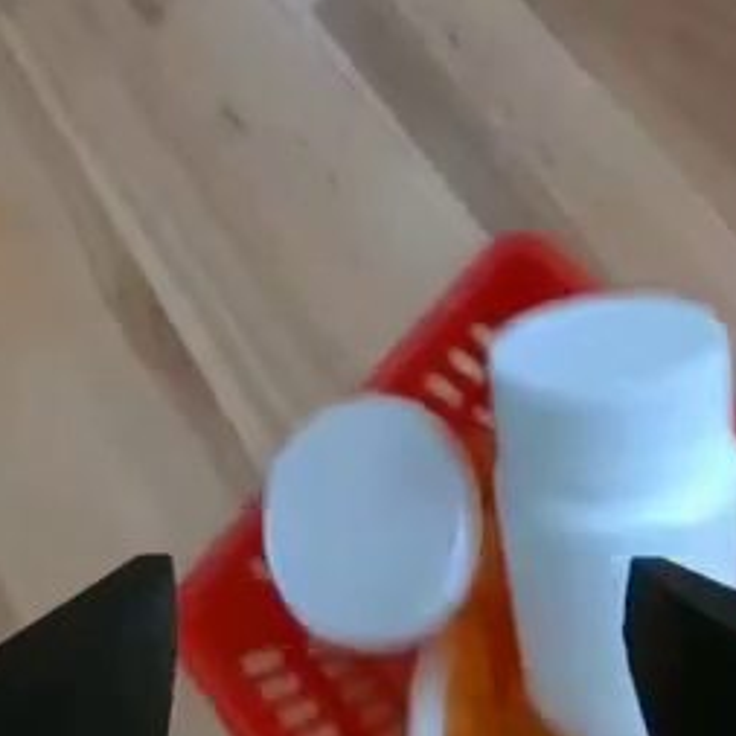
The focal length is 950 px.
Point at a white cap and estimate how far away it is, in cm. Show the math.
Position in the image: (370, 490)
Edge pixels: (370, 397), (370, 650)
Size in pixels = 650 - 397 = 253 px
True size: about 4.6 cm
Depth = focal length * true size / size in pixels = 950 * 4.6 / 253 = 17.3 cm
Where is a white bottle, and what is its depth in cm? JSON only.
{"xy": [621, 458], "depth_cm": 13.3}
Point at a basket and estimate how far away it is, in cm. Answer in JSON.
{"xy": [312, 699], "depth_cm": 20.3}
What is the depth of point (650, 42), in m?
0.23
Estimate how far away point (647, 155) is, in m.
0.23
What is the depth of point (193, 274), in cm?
28.4
